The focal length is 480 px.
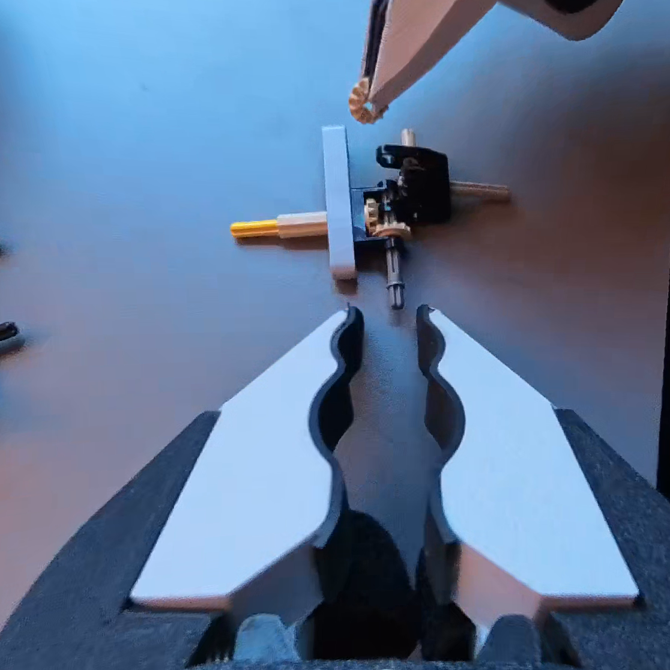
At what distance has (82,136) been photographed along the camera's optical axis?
18.2 centimetres

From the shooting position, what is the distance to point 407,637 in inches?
4.92

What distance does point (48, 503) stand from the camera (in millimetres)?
143

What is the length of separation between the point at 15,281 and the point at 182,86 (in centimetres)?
8.8

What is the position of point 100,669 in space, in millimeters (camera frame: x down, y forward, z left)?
(39, 57, 26)

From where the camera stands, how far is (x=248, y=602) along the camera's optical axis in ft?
0.207

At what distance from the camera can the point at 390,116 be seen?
18.2 cm

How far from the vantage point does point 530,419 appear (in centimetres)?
8.9

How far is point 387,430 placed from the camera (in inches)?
5.70

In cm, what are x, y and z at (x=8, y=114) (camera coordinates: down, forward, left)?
(-7.3, 18.6, 10.7)

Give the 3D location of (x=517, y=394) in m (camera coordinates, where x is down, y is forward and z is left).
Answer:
(0.013, 0.096, -0.039)

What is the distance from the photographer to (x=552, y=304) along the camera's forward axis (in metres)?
0.156

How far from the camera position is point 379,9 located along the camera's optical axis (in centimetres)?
13.6
